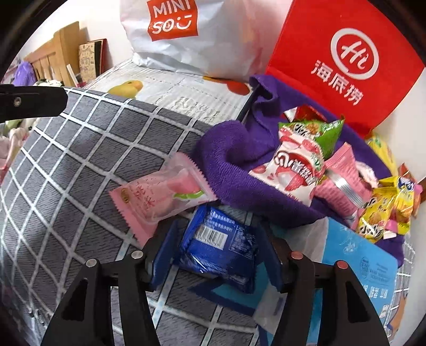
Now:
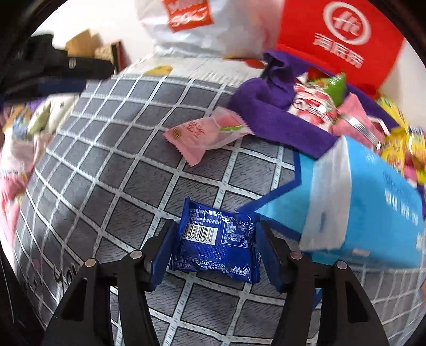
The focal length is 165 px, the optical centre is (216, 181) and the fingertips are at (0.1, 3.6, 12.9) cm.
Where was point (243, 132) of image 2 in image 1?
[202, 200]
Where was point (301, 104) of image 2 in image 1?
[284, 160]
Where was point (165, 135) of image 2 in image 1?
[113, 194]
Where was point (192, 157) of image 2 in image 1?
[142, 231]
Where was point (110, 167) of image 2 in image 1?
[62, 216]
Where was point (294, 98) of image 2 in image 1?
[276, 149]
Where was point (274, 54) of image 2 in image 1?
[262, 81]
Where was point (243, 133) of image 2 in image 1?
[203, 201]
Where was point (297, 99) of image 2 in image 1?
[279, 152]
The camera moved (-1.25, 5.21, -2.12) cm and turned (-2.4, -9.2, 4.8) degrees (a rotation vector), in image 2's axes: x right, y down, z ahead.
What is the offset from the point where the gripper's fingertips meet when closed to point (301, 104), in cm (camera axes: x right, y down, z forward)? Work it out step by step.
Match in image 1: (284, 160)
Lens distortion: too large to triangulate
Depth ≈ 14.6 cm
Right of the camera ≈ 9.2 cm
Down from the camera ≈ -8.2 cm
From the fingertips = (right, down, depth) - fingertips = (9.2, -8.2, 14.6) - (0.1, 3.6, 12.9) = (9.1, -11.8, 1.7) cm
Between the fingers? no
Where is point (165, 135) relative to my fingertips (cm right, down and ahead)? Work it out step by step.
Match in image 1: (113, 194)
Lens distortion: too large to triangulate
Depth ≈ 13.9 cm
Right of the camera ≈ -4.5 cm
Down from the camera ≈ -4.1 cm
From the fingertips = (right, down, depth) - fingertips = (-4.5, -4.1, 13.9) - (0.1, 3.6, 12.9) = (-4.6, -7.7, 1.0) cm
Between the fingers? no
